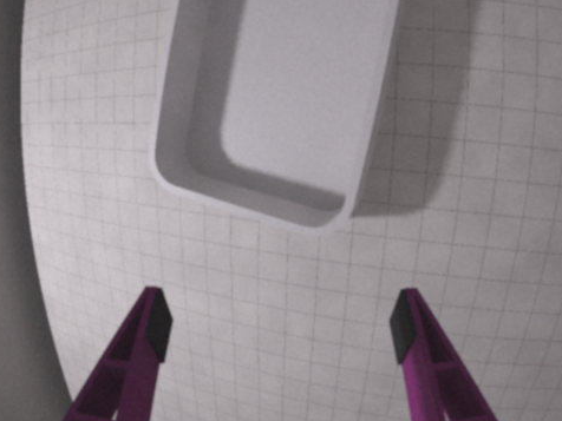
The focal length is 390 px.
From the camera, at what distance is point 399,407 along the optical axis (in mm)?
414

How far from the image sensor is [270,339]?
447 mm

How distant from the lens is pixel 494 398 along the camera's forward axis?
371 millimetres

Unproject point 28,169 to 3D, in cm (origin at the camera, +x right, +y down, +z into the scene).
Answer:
(-40.4, -6.0, 53.5)

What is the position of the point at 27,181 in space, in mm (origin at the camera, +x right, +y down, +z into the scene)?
(-411, -42, 542)

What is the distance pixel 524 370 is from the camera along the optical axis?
352 mm

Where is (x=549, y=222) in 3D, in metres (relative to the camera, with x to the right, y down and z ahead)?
(0.255, 0.015, 0.312)

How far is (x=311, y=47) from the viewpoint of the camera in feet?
1.137

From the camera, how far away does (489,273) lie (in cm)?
34.4

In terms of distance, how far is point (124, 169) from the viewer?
1.511 feet

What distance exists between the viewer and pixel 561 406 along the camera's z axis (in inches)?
13.54

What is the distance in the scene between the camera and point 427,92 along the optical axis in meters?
0.324

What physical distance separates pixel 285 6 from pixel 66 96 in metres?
0.330
